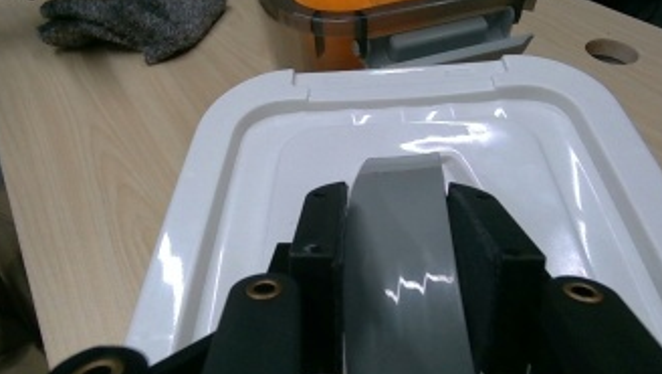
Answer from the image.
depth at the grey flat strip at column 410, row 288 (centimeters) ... 7.8
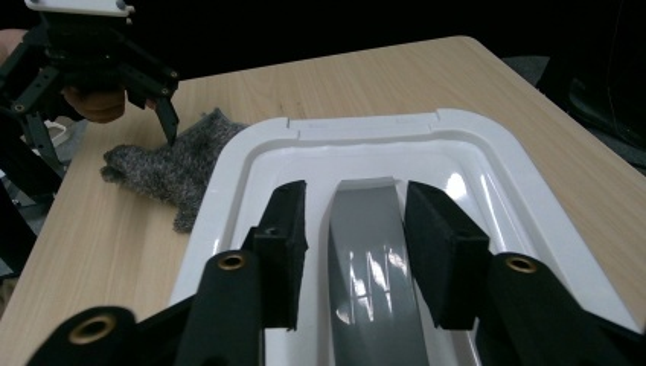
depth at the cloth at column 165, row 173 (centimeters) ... 30.8
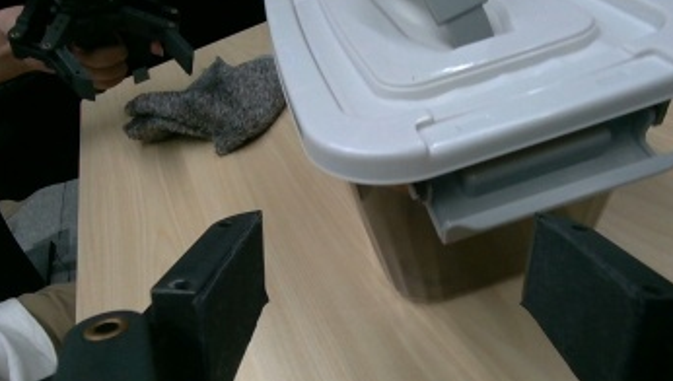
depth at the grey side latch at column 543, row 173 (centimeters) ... 15.7
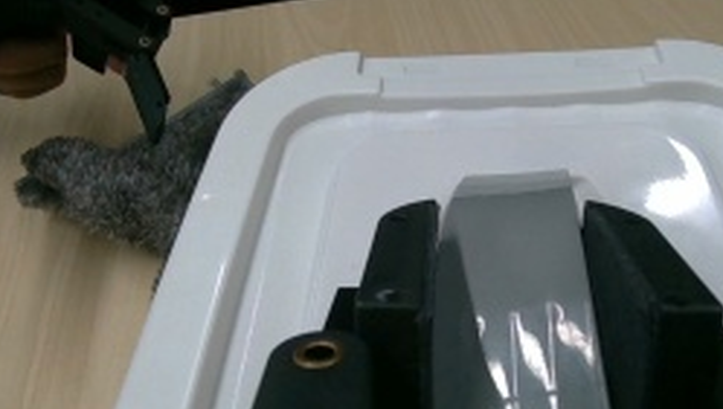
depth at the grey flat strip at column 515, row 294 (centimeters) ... 8.3
